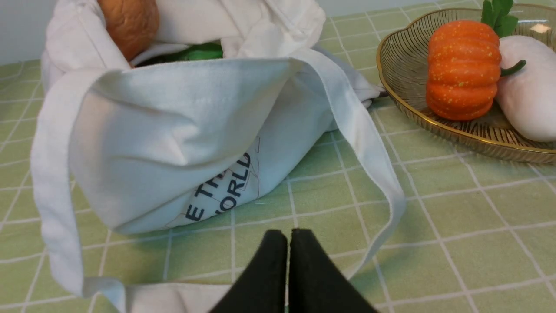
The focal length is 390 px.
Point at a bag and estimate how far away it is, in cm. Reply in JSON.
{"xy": [180, 136], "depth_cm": 22.8}
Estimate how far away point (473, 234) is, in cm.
27.2
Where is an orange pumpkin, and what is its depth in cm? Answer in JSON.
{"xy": [464, 44], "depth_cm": 30.5}
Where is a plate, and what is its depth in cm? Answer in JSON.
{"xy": [520, 148], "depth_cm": 26.9}
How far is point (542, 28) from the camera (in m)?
0.410
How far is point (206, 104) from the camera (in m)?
0.222
